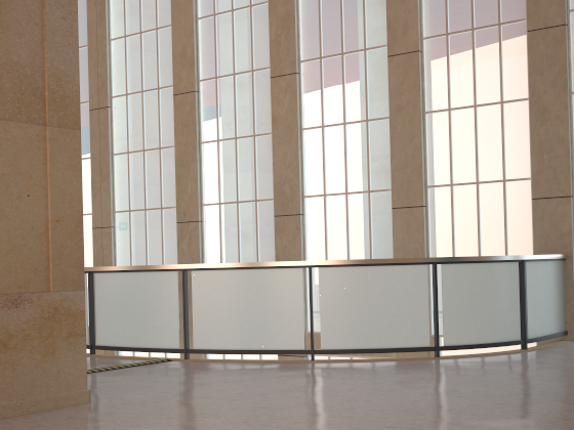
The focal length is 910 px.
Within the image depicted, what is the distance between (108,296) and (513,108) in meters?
9.37

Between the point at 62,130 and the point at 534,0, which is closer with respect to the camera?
the point at 62,130

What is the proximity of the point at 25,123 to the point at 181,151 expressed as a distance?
1372cm

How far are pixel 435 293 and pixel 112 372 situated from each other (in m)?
5.73

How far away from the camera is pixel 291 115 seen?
22.7m

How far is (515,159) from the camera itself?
64.1 feet

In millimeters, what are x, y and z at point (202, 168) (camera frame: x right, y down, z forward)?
(-2283, -1251, 24424)

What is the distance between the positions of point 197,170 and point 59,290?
13306 millimetres

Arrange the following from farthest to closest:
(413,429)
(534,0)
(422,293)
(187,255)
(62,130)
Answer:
(187,255), (534,0), (422,293), (62,130), (413,429)

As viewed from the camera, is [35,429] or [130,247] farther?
[130,247]

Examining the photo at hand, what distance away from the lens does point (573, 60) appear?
1894cm

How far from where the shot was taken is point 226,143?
24.0 m

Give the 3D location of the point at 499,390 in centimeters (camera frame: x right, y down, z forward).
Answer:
(276, 229, 1182)

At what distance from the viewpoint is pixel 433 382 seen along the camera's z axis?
12.8 metres

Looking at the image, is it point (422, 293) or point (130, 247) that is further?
point (130, 247)

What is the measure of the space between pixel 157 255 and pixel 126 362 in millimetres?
9150

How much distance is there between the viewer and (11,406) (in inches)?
411

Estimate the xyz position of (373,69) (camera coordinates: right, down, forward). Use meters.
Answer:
(2.02, -3.41, 21.56)

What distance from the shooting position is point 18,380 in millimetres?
10597

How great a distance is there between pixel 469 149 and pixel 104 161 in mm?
11227

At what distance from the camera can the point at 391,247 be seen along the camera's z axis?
21147 mm

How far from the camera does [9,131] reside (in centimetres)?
1076

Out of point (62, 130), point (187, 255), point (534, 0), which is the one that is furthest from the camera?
point (187, 255)
